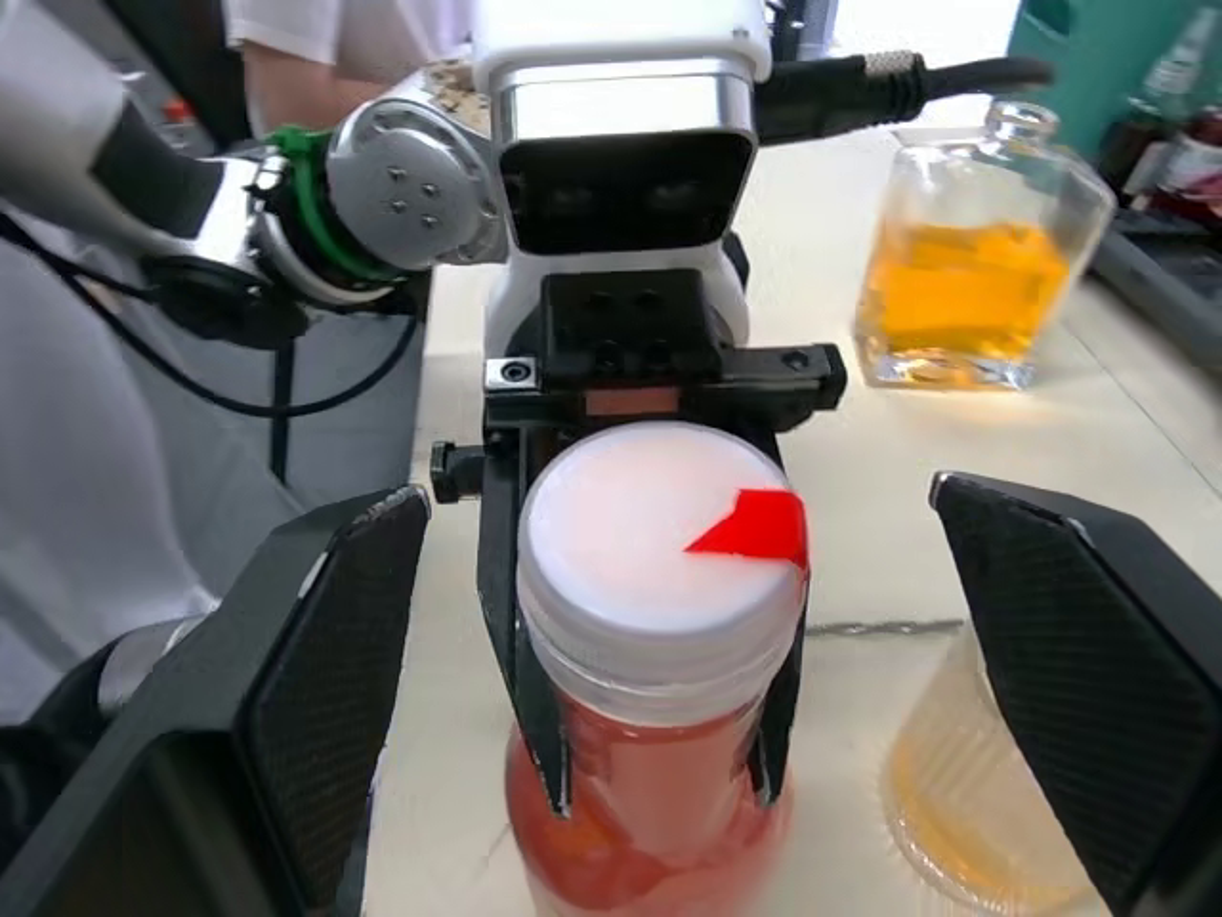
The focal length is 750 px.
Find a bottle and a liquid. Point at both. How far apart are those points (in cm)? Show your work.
Bottle: at (995, 220), depth ≈ 35.6 cm
Liquid: at (957, 300), depth ≈ 37.7 cm
Difference across the image ≈ 3.6 cm
Depth difference = 37.7 − 35.6 = 2.1 cm
Distance = √(difference across the image² + depth difference²) = √(3.6² + 2.1²) = 4.2 cm
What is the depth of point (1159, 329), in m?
0.45
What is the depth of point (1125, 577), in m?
0.07
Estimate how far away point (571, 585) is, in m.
0.08
